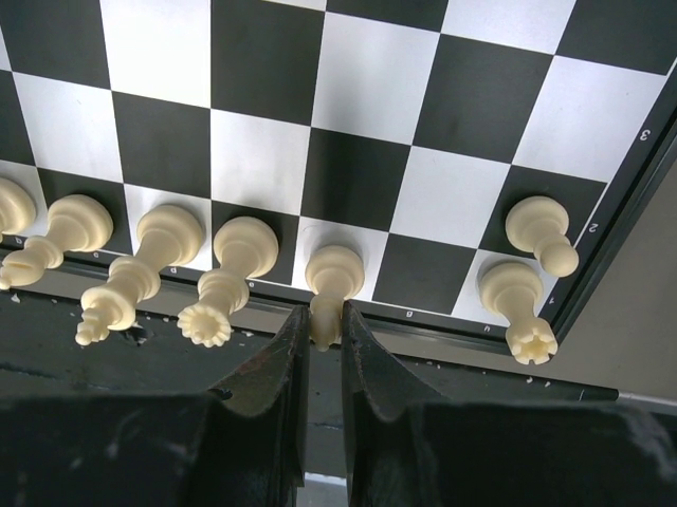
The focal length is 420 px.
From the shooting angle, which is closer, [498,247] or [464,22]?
[464,22]

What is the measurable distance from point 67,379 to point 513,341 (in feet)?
0.857

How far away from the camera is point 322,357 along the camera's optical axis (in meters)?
0.228

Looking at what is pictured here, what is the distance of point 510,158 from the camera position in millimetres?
143

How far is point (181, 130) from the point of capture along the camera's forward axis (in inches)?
5.83

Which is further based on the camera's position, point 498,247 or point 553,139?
point 498,247

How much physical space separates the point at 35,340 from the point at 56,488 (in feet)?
0.884

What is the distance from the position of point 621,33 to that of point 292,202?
0.383ft

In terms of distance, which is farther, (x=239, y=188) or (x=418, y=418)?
(x=239, y=188)

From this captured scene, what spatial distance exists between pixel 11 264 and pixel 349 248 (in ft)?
0.388

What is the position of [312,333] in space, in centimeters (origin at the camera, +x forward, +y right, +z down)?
(14.0, -0.9, 2.6)

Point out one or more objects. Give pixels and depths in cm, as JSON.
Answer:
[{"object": "board", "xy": [365, 181], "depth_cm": 15.2}]

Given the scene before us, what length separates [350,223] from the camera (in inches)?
6.36

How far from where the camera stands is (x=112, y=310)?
0.126 meters

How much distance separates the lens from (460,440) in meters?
0.032

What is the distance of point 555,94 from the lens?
0.428ft

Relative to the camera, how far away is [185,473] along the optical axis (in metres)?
0.031

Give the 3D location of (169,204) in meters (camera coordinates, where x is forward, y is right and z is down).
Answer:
(0.165, -0.067, -0.021)
